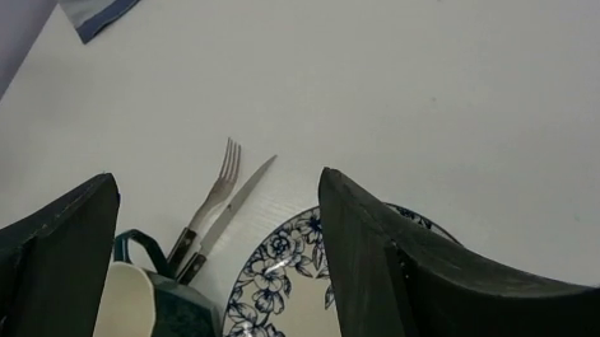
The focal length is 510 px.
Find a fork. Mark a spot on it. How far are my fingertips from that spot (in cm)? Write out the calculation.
Where the fingertips would meet: pixel (217, 181), depth ≈ 14.9 cm
Fork: pixel (228, 174), depth ≈ 50.7 cm
Ahead = object depth - fingertip depth = 50.7 - 14.9 = 35.8 cm
Right of the fingertips ≈ -0.2 cm
Down from the fingertips ≈ 4.0 cm
Total distance = √(ahead² + right² + down²) = √(35.8² + (-0.2)² + 4.0²) = 36.0 cm
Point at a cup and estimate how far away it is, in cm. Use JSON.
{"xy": [158, 328], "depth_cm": 35.5}
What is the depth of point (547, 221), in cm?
34.5
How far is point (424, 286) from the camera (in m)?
0.069
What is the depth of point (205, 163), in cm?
53.4
